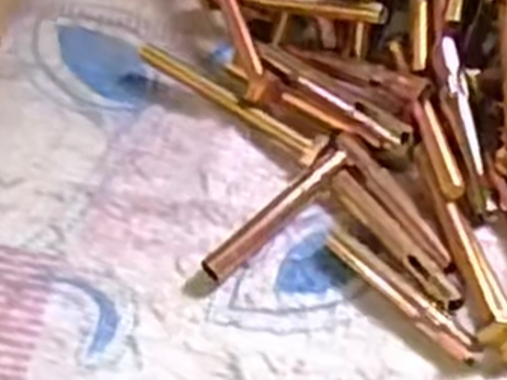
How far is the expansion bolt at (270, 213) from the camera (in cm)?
45.4
